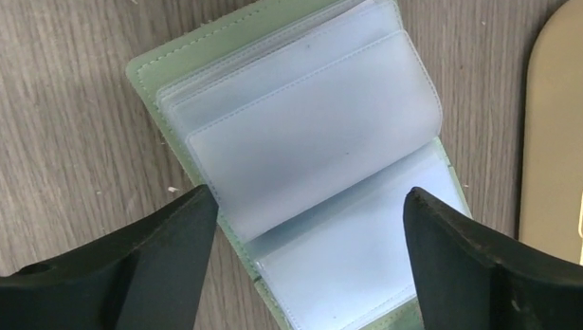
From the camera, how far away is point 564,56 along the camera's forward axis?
0.545ft

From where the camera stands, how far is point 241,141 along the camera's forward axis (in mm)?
144

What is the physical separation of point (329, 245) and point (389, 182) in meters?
0.04

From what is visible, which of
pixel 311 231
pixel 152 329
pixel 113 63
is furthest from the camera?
pixel 311 231

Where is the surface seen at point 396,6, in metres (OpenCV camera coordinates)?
(0.040, -0.060, 0.150)

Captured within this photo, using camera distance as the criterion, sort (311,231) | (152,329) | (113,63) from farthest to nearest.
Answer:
(311,231) → (113,63) → (152,329)

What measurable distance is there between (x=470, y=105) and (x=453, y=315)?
12.2 cm

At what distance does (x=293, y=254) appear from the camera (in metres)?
0.17

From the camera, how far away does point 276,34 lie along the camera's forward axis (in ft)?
0.48

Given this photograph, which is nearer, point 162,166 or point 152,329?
point 152,329

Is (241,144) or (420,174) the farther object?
(420,174)

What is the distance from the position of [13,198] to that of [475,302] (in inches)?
5.89

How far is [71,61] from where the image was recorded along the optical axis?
139 mm

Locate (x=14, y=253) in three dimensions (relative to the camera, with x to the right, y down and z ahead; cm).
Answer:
(-9.9, 3.2, 15.4)

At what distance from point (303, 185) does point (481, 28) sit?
110mm

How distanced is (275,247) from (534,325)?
0.11 meters

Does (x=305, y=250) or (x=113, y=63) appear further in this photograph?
(x=305, y=250)

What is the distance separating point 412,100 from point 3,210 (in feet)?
0.50

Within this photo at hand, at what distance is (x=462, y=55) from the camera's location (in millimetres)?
181

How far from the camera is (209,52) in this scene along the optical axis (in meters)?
0.15

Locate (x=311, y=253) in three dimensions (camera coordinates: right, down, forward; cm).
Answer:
(0.9, 3.6, 17.0)

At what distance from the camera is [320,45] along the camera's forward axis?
14.5 centimetres

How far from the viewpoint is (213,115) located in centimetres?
14.2
